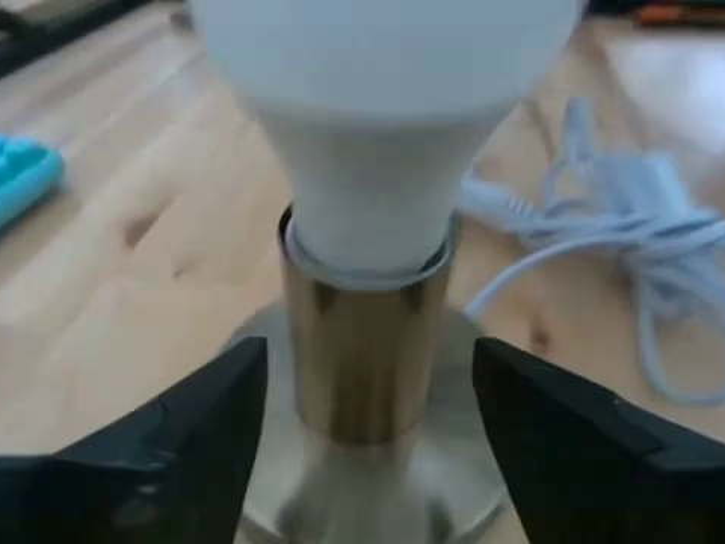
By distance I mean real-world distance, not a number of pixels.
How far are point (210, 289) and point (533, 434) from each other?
0.157m

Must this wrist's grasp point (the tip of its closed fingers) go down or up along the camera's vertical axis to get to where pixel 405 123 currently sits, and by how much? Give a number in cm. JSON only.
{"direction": "up", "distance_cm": 4.0}

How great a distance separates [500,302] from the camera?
0.678ft

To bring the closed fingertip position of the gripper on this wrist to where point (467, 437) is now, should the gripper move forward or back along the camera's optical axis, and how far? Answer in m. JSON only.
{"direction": "forward", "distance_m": 0.040}

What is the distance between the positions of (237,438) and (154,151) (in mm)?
261

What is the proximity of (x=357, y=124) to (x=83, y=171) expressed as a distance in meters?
0.269

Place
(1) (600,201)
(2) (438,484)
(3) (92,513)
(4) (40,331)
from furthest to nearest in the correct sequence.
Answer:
(1) (600,201) → (4) (40,331) → (2) (438,484) → (3) (92,513)

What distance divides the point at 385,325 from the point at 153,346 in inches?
4.42

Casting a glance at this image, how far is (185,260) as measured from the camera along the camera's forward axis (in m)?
0.220

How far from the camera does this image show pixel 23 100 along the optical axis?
0.353 metres

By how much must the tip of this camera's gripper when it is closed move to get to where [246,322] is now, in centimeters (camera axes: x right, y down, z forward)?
(-4.8, -0.1, 7.6)

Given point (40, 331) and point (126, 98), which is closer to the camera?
point (40, 331)

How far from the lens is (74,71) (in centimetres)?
40.0

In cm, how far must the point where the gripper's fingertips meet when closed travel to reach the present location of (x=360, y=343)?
0.7

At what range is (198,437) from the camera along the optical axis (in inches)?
2.51

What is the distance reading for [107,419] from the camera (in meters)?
0.159

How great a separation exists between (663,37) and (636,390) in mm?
441

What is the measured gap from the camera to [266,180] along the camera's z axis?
27.4 cm

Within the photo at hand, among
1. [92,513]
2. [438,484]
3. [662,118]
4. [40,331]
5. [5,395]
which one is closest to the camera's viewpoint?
[92,513]

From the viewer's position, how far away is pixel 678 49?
451mm

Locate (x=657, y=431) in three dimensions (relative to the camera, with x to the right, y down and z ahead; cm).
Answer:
(3.9, 2.1, 6.7)

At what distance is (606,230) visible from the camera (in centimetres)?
20.1

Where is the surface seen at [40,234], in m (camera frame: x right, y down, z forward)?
(-0.160, -0.018, 0.232)

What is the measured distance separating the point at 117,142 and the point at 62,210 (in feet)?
0.253

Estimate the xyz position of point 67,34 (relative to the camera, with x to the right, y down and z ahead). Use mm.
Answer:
(-286, -231, 454)

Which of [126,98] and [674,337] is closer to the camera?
[674,337]

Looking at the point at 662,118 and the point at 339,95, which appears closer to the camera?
the point at 339,95
